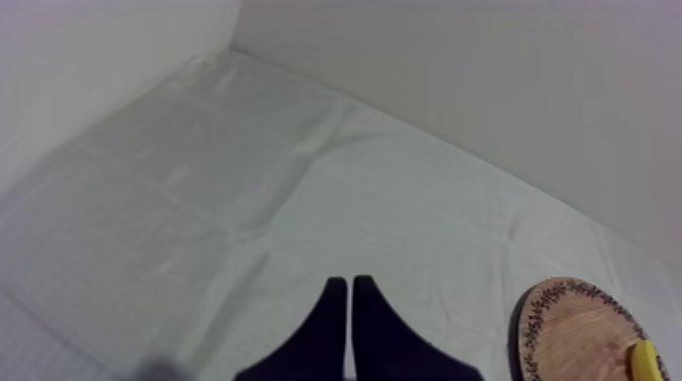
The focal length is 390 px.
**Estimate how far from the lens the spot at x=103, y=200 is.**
35.0 centimeters.

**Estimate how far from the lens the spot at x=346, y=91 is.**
66.9 centimeters.

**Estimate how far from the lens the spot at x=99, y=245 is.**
31.0 centimeters.

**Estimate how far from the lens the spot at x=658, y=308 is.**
50.4 centimeters.

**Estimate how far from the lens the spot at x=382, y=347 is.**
7.6 centimeters.

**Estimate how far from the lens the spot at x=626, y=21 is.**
49.1 centimeters.

